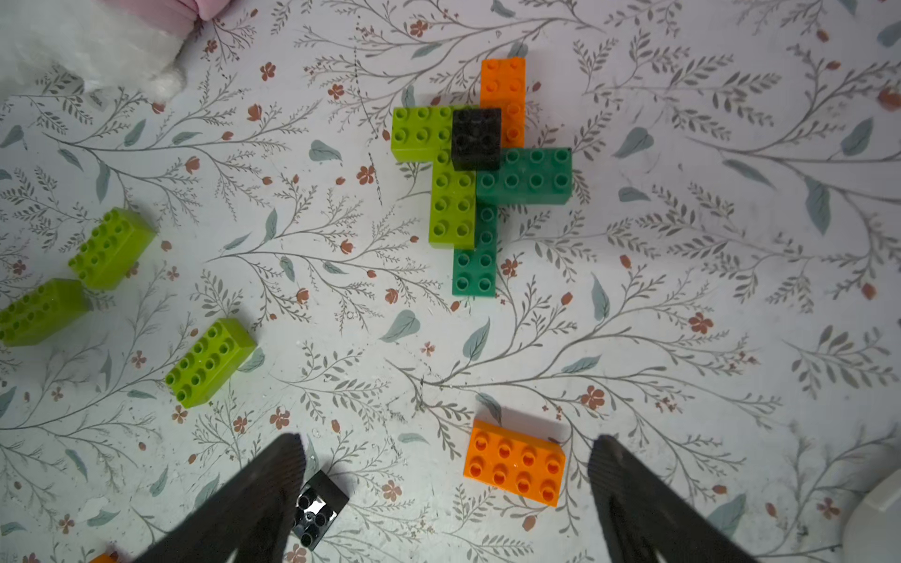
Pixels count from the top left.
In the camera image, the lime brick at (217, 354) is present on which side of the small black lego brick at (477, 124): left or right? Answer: left
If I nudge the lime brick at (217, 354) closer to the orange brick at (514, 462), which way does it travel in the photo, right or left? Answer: right
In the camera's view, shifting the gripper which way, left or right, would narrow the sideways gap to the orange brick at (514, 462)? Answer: right
